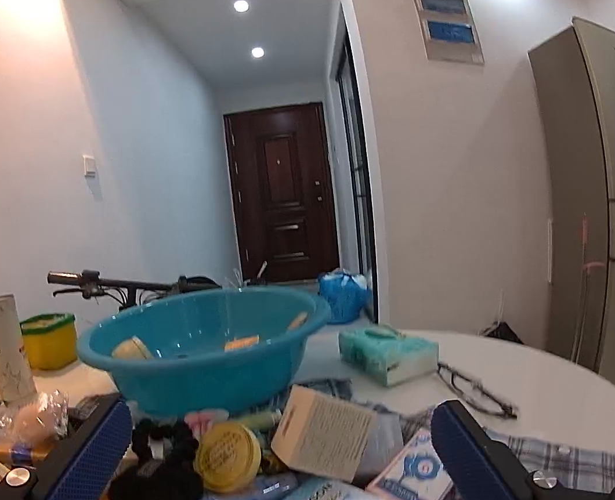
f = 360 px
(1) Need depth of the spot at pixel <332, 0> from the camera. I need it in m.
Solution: 2.00 meters
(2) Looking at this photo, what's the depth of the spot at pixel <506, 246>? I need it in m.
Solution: 1.58 meters
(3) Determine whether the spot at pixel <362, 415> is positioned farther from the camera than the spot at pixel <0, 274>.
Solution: no
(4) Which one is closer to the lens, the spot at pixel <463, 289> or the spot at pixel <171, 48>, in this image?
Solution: the spot at pixel <463, 289>
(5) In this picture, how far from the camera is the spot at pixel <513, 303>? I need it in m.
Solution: 1.62 meters
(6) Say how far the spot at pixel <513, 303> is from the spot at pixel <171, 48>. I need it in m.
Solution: 2.93 meters
